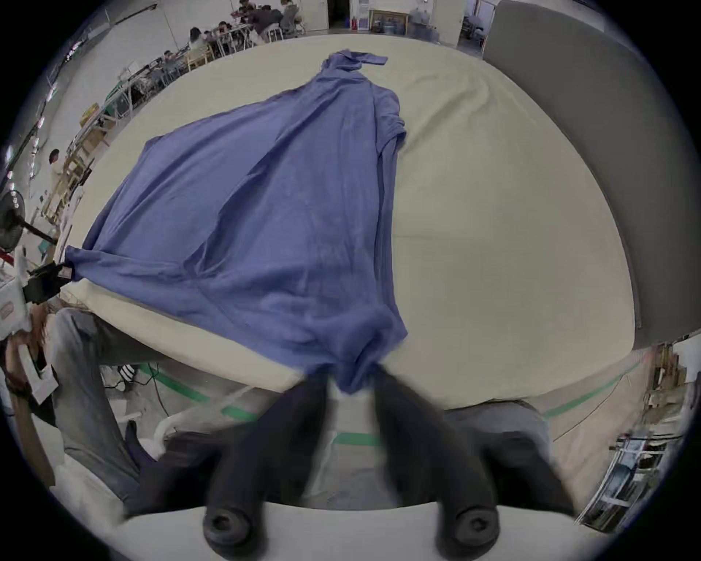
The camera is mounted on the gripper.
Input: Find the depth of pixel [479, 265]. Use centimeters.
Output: 19.8 centimeters.
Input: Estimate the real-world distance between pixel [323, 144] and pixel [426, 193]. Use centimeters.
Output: 13.8 centimeters.
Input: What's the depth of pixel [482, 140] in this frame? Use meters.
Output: 0.222 meters.
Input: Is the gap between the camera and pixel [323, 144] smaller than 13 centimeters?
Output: Nope.
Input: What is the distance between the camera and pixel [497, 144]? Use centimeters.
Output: 22.2 centimeters.
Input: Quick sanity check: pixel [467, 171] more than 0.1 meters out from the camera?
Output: Yep.
